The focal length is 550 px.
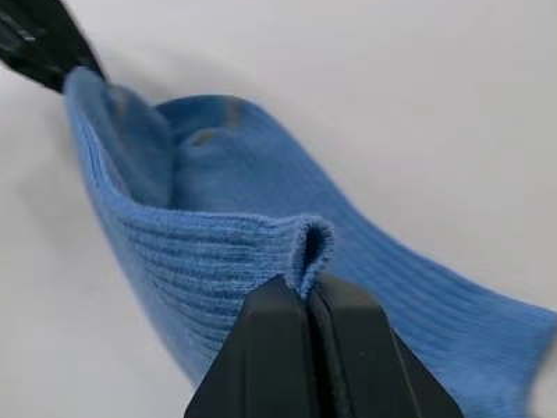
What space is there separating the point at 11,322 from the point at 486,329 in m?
0.18

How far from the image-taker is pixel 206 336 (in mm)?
127

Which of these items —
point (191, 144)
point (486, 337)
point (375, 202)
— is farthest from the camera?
point (191, 144)

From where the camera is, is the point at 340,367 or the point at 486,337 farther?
the point at 486,337

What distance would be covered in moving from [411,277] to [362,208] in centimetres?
4.1

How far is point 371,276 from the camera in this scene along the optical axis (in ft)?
0.57

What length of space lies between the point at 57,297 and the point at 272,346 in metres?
0.17

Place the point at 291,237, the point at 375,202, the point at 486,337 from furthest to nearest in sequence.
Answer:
the point at 375,202 > the point at 486,337 > the point at 291,237

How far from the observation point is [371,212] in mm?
199

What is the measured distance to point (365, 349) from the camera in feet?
0.23

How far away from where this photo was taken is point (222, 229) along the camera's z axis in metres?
0.11

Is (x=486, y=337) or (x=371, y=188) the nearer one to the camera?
(x=486, y=337)

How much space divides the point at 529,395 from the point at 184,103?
0.639 ft

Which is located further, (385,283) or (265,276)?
(385,283)

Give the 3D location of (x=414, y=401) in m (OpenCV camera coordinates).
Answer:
(0.016, 0.023, 0.063)

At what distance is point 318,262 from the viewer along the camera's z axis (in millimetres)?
93

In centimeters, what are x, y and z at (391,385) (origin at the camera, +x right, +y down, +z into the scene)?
(1.3, 2.1, 6.4)

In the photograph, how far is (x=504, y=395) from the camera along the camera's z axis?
137 mm

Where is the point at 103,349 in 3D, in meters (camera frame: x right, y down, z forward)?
(-0.063, 0.051, 0.192)

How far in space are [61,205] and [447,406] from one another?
0.23 meters

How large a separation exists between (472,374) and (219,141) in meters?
0.15

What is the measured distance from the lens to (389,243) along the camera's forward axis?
18.0 centimetres

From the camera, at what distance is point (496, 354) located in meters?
0.15
